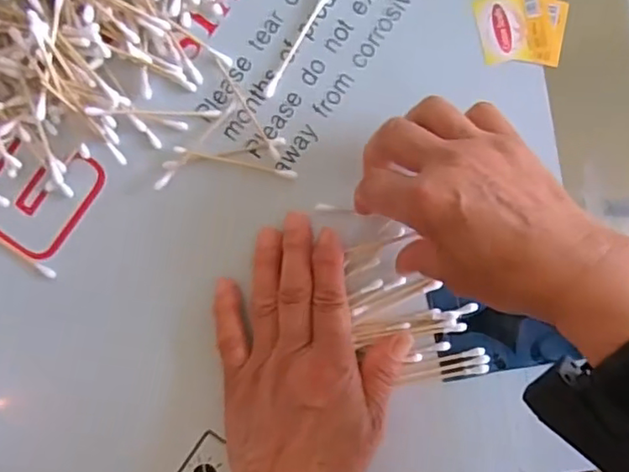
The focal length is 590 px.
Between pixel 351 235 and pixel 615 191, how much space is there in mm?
158

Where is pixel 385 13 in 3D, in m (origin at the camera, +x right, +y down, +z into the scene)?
(0.046, -0.132, 0.365)

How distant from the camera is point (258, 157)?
1.219 ft

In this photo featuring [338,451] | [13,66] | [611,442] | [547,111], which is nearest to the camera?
[611,442]

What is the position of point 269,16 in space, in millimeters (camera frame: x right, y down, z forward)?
(-23, -130, 378)

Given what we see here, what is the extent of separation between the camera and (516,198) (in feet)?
0.858

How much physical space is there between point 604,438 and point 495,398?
0.079 metres

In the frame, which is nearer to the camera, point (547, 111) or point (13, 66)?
point (547, 111)

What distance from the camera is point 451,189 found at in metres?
0.265

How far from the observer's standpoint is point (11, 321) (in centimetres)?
39.1

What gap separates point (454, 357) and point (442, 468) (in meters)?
0.066

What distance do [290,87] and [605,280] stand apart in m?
0.221

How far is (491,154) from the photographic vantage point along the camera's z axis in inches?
10.99

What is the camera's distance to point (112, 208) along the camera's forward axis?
1.263 ft

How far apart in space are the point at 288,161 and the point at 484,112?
0.394 feet

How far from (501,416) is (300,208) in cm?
17.2

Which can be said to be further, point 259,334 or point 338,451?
point 259,334

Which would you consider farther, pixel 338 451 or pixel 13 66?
pixel 13 66

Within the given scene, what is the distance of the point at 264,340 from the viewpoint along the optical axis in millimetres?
338

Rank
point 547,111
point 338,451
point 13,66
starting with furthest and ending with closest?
point 13,66, point 547,111, point 338,451

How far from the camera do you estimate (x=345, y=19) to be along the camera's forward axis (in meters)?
0.369

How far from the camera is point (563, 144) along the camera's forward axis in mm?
338

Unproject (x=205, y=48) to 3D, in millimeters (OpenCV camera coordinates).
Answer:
(-60, -110, 383)
